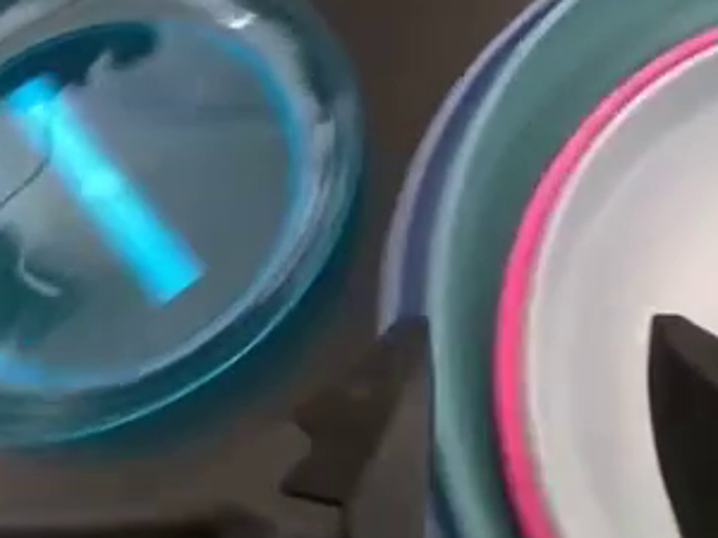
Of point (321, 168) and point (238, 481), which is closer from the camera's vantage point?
point (238, 481)

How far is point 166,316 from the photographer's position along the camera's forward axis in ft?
0.74

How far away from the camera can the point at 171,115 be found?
0.25 meters

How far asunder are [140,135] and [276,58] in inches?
1.91

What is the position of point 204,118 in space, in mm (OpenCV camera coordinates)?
(-47, -47, 250)

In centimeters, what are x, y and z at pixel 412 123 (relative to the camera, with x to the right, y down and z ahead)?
(1.7, -4.5, 23.8)

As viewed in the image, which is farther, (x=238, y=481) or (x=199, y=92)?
(x=199, y=92)

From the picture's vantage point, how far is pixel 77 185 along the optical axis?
0.25m

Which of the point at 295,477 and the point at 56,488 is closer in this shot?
the point at 295,477

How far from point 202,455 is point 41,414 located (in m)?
0.04

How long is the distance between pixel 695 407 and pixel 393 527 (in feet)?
0.12

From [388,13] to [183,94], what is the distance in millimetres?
72

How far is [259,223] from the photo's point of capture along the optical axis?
232 millimetres

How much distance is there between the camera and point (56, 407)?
8.64 inches

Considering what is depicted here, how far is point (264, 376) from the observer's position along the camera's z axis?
21.6 centimetres

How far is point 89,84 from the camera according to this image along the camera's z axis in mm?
262

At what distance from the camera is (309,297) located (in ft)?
0.73
